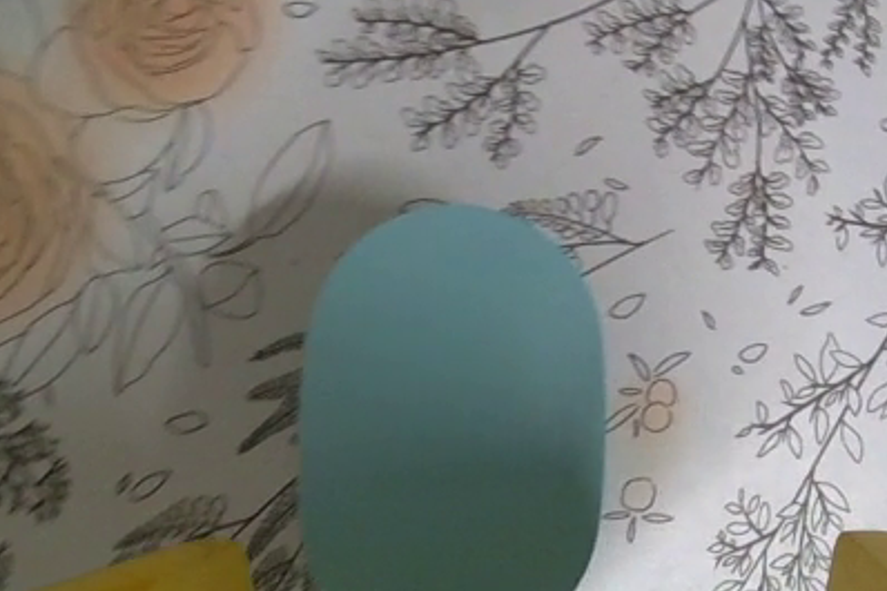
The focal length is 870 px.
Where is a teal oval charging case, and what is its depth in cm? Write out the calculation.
Location: (453, 436)
Endpoints: (299, 432), (605, 432)
Span in the image = 605 − 299 = 306 px
Physical span ≈ 4.0 cm
Distance = focal length × physical span ÷ span in the image = 870 × 4.0 ÷ 306 = 11.4 cm
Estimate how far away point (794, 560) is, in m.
0.146
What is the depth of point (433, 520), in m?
0.111
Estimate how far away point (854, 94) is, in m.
0.156
